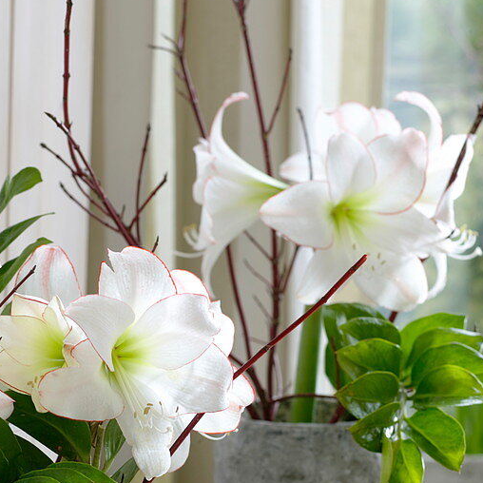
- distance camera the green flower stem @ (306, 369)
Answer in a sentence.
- That's 5.9 ft.
